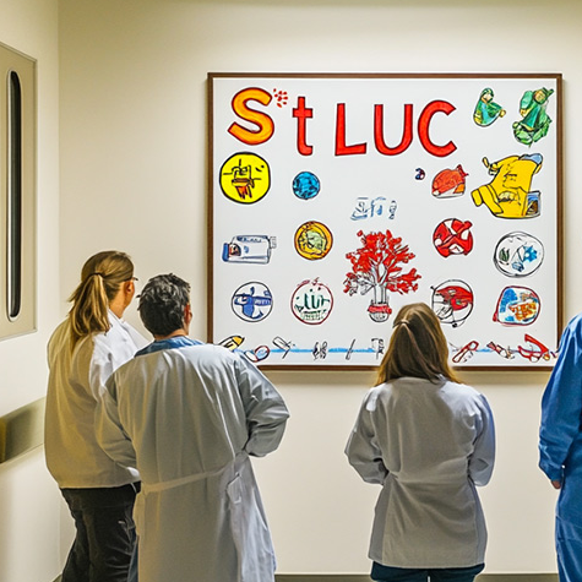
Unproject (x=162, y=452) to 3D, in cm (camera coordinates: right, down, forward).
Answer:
(-35, 44, 281)

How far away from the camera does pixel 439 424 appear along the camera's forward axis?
8.87ft

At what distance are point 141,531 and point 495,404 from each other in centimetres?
181

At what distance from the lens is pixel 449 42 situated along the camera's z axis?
4156 millimetres

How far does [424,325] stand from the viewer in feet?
9.01

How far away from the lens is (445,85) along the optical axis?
4.13 metres

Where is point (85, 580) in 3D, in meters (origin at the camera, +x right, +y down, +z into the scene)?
(-0.67, 0.95, 3.41)

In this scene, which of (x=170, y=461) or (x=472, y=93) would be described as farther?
(x=472, y=93)

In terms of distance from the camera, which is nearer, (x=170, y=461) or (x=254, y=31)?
(x=170, y=461)

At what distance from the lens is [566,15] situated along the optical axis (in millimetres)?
4125

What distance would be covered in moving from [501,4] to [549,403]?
6.75 feet

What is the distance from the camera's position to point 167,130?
4.26 meters

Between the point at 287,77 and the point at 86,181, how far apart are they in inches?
36.7

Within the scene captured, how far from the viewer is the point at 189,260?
4254 millimetres

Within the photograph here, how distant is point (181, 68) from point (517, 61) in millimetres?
1383

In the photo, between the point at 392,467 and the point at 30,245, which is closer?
the point at 392,467

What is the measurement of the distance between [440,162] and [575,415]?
5.52 feet

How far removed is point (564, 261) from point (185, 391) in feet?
6.47

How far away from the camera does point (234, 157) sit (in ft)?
13.8

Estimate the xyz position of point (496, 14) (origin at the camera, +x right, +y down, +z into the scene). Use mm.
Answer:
(848, -1144, 4147)

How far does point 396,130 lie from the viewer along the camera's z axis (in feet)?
13.6
